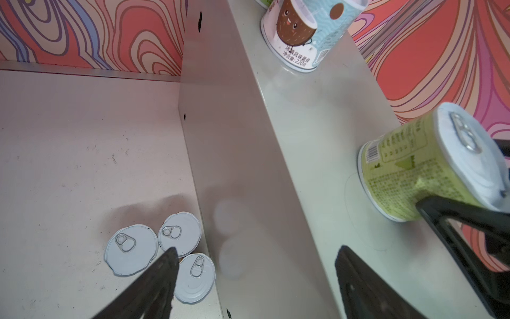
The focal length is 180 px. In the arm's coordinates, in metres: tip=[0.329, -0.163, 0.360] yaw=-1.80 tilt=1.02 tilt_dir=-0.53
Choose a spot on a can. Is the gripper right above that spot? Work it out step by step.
Can: at (440, 156)
Spot straight below the gripper: (186, 258)
Offset right in the picture ≈ 0.101 m
Offset up in the picture ≈ 0.051 m
Picture right, in the arm's axes = (cos(yaw), sin(yaw)) = (cos(-1.80), sin(-1.80)) = (-0.227, -0.974)
Picture up, in the arm's axes = (-sin(yaw), cos(yaw)) = (0.974, -0.227)
Move = offset right × picture right + offset up × picture up = 0.101 × (-0.227, -0.974) + 0.051 × (0.974, -0.227) = (0.027, -0.110) m
Goal = tip + move = (0.329, -0.163) + (0.027, -0.110) = (0.356, -0.273) m
Length of the move = √(0.027² + (-0.110)²) = 0.113 m
Lined up (within 0.02 m)? 0.113 ≥ 0.02, so no
